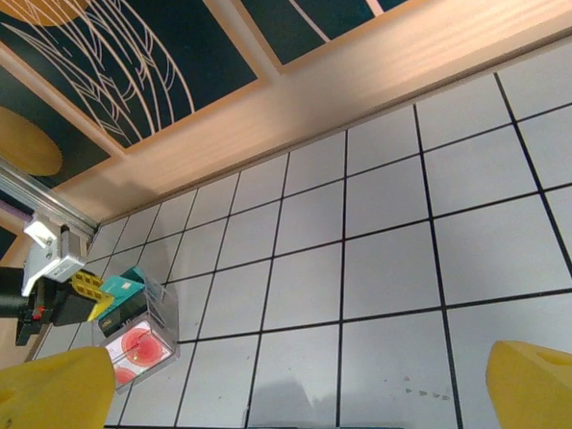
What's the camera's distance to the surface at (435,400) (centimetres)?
It's about 29.0 cm away.
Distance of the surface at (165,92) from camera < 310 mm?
no
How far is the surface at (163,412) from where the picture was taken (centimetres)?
I'd say 43.3 cm.
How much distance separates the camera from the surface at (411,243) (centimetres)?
About 38.7 cm from the camera.
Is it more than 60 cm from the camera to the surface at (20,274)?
no
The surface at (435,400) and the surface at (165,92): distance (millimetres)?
roughly 553 mm
